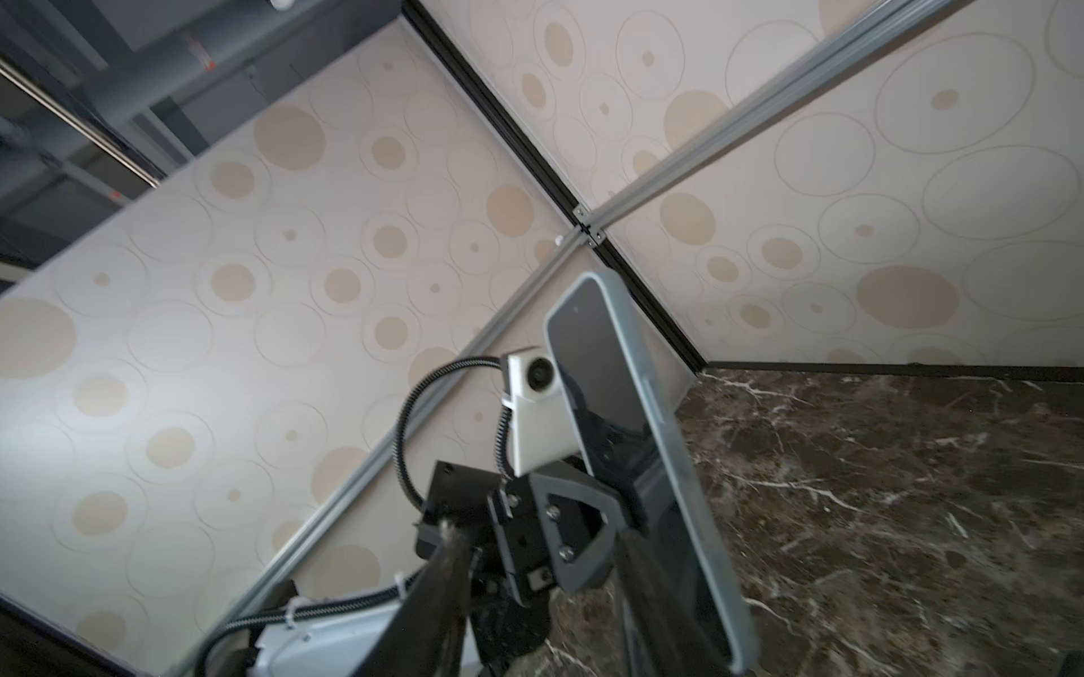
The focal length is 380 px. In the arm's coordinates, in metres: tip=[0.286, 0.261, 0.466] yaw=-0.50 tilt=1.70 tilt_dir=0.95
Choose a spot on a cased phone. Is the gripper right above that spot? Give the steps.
Cased phone: pixel (634, 423)
Spot straight below the gripper: below the picture
Gap right in the picture ≈ 0.028 m
Gap up in the picture ≈ 0.063 m
Picture right, in the arm's axes = (cos(yaw), sin(yaw)) = (cos(-0.50), sin(-0.50)) = (0.878, -0.479)
Picture up, in the arm's axes = (-sin(yaw), cos(yaw)) = (0.479, 0.878)
Move = gap right * picture right + gap up * picture up = 0.028 * (0.878, -0.479) + 0.063 * (0.479, 0.878) = (0.055, 0.042) m
Goal = tip + move = (0.286, 0.261) + (0.055, 0.042) = (0.341, 0.303) m
Distance to move = sqrt(0.055^2 + 0.042^2) = 0.069 m
Lined up (within 0.02 m)? 0.069 >= 0.02, so no
